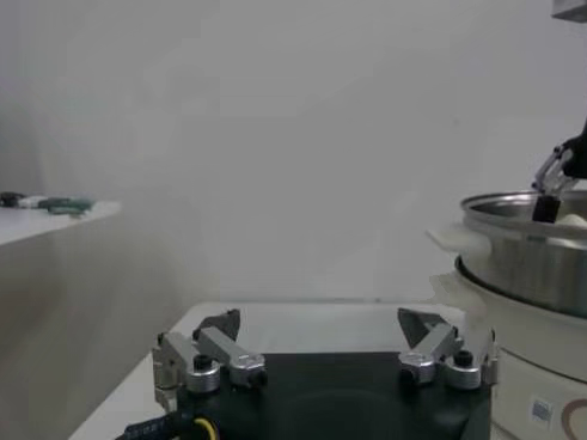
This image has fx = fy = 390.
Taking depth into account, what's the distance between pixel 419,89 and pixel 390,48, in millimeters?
Around 84 millimeters

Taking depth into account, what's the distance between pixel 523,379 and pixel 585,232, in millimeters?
Around 147 millimeters

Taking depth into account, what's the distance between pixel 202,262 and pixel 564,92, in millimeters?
Around 705 millimeters

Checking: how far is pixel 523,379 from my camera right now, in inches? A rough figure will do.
Around 14 inches

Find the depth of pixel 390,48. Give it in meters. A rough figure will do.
Around 0.66 meters

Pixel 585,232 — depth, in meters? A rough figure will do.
Around 0.29 meters

